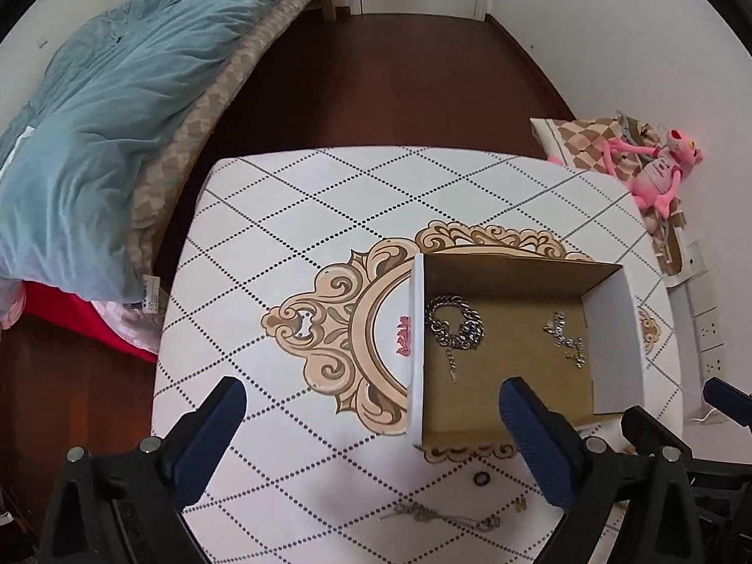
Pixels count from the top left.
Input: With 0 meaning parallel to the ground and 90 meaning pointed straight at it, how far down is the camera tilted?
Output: 67°
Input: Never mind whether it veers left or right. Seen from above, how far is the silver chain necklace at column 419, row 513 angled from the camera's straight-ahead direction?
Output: 73°
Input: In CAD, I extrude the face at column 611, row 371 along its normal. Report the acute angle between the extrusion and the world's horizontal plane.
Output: 0°
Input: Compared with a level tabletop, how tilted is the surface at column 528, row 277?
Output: 87°
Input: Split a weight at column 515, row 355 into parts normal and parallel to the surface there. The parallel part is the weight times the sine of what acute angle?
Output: 1°
